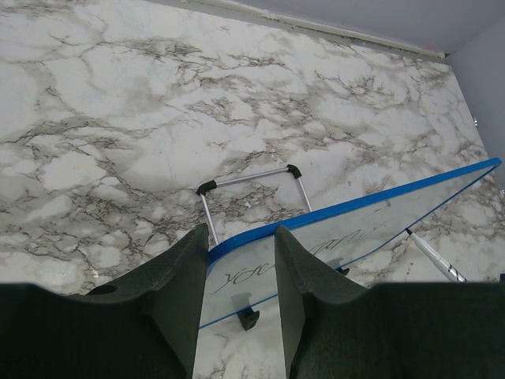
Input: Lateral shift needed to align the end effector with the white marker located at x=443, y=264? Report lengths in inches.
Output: 6.5 inches right
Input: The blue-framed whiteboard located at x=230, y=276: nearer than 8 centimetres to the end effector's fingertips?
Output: Yes
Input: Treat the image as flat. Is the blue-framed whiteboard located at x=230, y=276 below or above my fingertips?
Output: Below
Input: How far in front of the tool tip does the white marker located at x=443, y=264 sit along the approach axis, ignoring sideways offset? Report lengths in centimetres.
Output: 3.8 centimetres
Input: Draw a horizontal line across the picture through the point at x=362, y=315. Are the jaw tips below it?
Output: No
